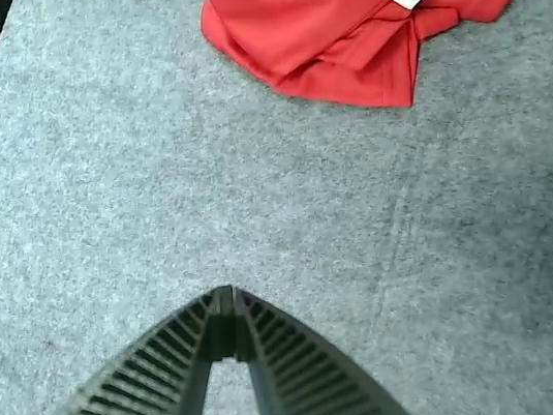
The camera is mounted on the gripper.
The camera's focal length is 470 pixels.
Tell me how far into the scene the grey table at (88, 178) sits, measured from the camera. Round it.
36 centimetres

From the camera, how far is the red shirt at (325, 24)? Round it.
28 centimetres

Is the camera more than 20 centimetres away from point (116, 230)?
Yep

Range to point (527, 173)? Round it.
27 centimetres

